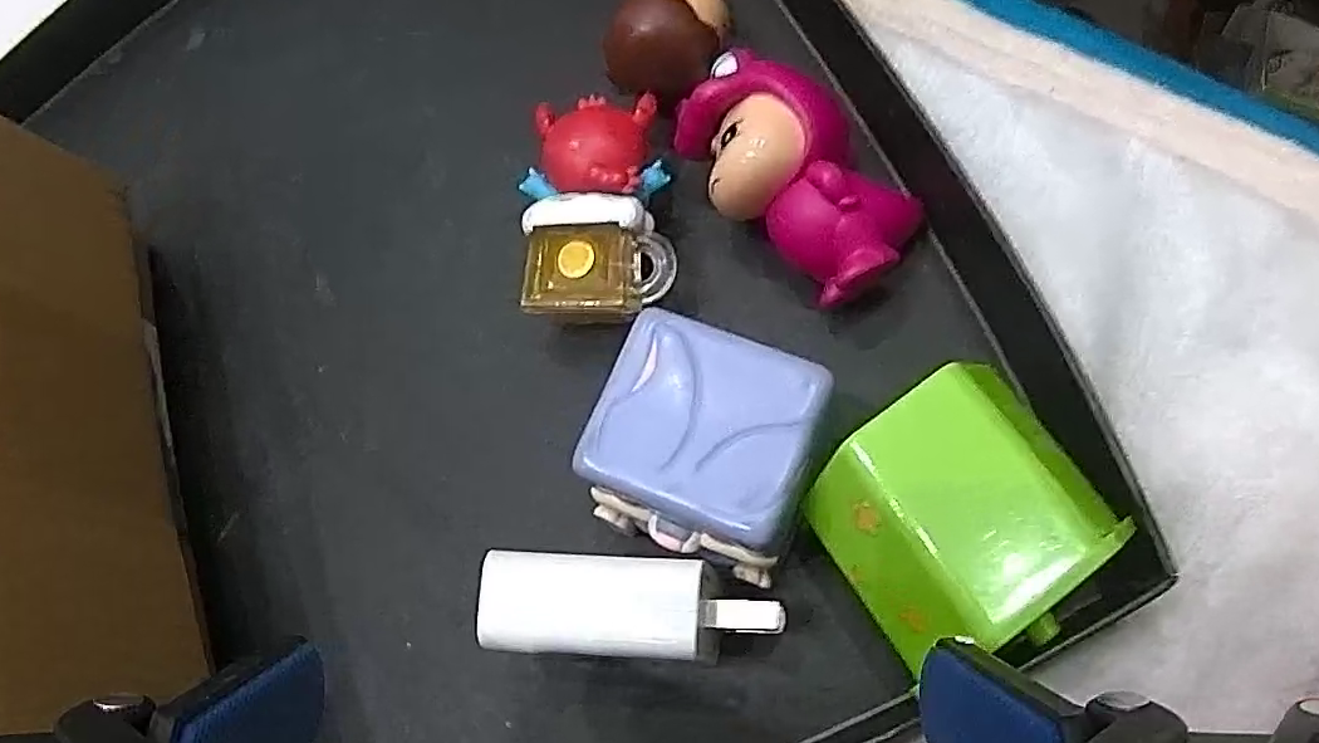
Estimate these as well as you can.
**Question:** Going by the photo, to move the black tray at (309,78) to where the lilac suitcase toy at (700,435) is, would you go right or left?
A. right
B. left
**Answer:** A. right

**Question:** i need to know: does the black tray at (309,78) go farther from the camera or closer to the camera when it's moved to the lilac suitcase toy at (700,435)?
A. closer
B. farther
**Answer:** A. closer

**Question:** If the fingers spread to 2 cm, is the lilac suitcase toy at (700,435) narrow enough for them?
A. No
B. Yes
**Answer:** A. No

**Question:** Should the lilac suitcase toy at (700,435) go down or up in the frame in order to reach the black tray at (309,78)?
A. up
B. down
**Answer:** A. up

